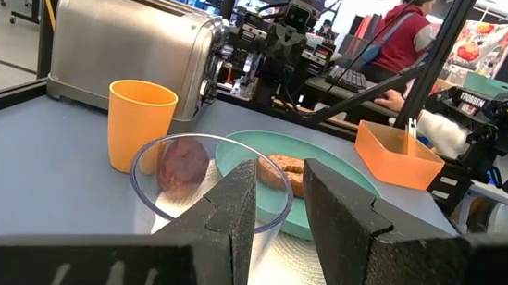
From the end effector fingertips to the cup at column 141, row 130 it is 0.284 m.
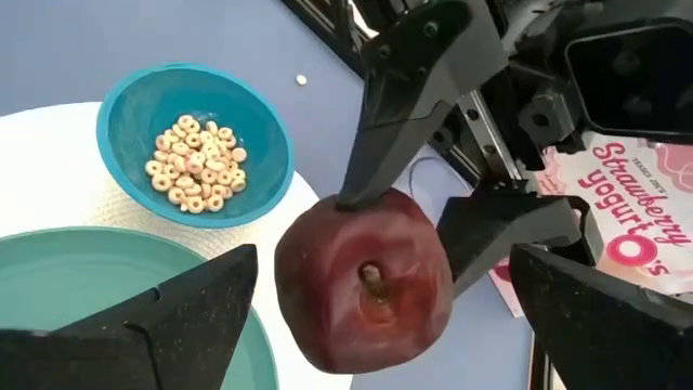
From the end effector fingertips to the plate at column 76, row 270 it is 0.242 m.
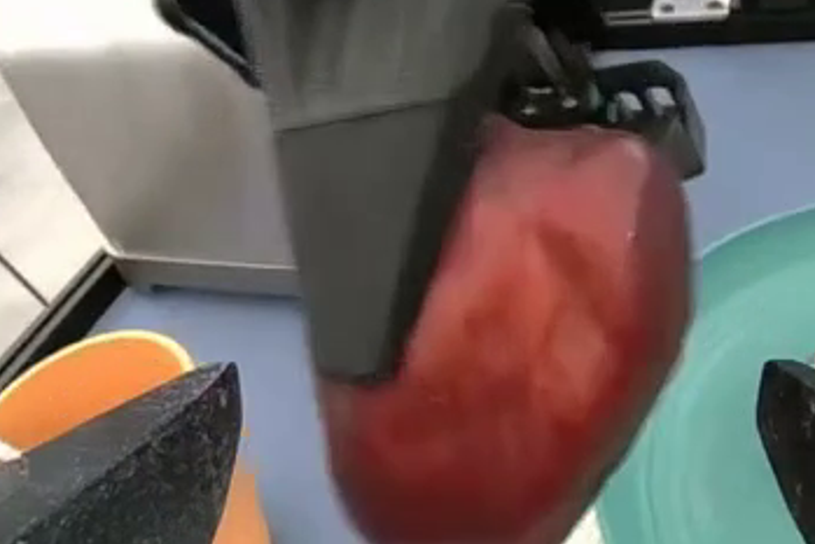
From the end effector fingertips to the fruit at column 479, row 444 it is 0.010 m.
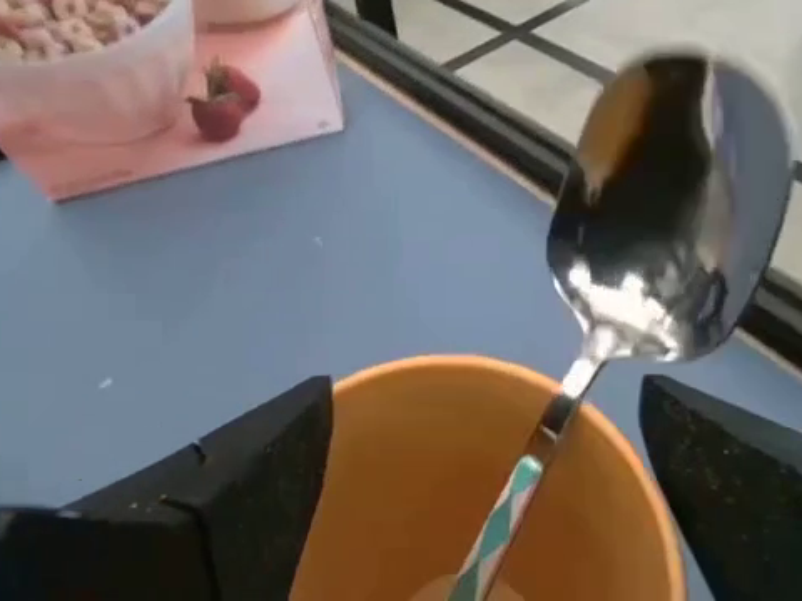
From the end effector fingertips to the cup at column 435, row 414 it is 0.012 m.
